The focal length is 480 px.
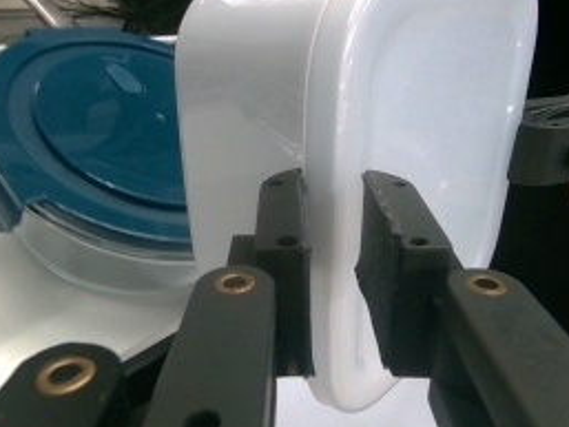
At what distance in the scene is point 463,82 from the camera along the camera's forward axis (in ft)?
0.54

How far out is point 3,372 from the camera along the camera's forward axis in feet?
0.64

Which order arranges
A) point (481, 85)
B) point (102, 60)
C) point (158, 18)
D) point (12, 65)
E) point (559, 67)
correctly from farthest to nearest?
point (158, 18)
point (559, 67)
point (102, 60)
point (12, 65)
point (481, 85)

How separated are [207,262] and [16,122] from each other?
0.328 ft

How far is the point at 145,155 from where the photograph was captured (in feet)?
0.70

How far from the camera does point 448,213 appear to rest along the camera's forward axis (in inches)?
7.15

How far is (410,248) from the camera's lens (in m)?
0.08

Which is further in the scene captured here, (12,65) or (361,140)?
(12,65)

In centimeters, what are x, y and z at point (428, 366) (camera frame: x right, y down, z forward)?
(2.6, 2.8, 8.6)

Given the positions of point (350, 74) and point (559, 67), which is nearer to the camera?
point (350, 74)

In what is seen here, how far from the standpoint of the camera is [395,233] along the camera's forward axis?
8.2 cm

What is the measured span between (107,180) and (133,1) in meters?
1.78

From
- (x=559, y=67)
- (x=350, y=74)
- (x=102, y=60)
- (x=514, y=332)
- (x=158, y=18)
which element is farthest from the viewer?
(x=158, y=18)

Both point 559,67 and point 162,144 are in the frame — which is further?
point 559,67

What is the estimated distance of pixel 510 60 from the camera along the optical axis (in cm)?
17.2

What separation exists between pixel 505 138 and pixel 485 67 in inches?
1.18

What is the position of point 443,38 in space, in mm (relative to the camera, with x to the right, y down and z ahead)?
(49, -54, 148)

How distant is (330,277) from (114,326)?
0.498ft

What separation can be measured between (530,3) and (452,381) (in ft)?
0.48

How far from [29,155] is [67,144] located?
0.051ft

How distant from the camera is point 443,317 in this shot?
0.07m

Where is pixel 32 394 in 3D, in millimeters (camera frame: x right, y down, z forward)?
(-29, 21, 56)

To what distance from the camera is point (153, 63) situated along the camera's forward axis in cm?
26.5
